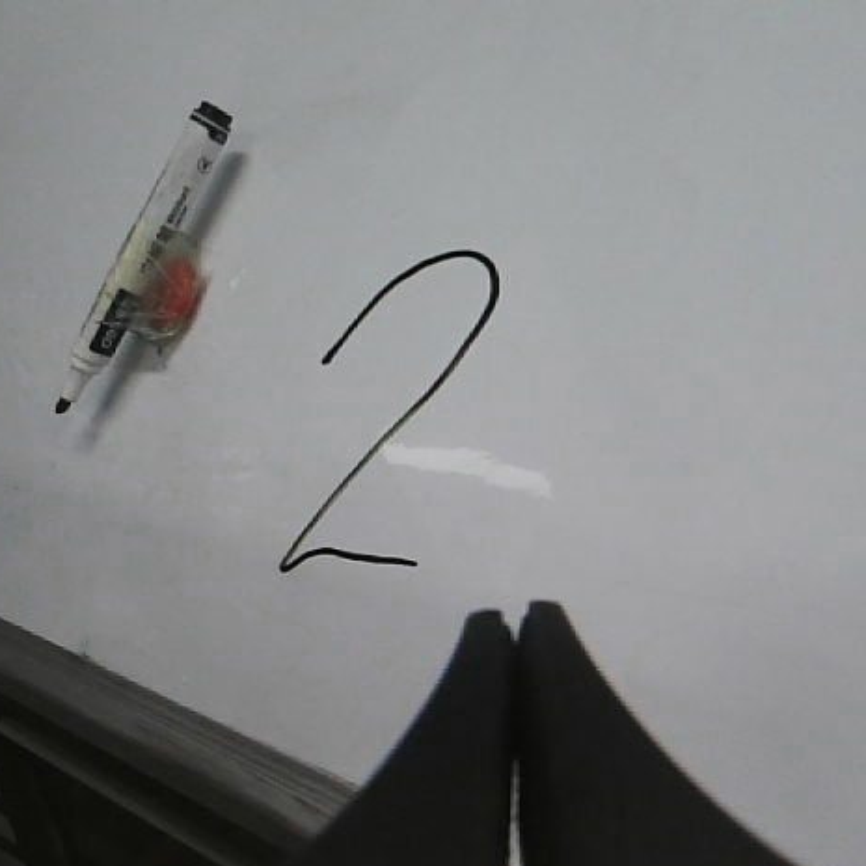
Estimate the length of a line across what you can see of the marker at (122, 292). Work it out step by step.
Actual span ~ 14.2 cm
Opposite edges: (60, 412), (219, 110)
Span in pixels = sqrt((219 - 60)**2 + (412 - 110)**2) = 341 px
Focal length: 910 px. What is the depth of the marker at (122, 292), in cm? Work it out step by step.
Depth = focal length * actual span / span in pixels = 910 * 14.2 / 341 = 37.9 cm
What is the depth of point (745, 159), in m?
0.283
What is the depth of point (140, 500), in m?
0.373
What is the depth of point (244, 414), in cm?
35.3
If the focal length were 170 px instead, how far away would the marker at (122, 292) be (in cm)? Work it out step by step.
Depth = focal length * actual span / span in pixels = 170 * 14.2 / 341 = 7.1 cm
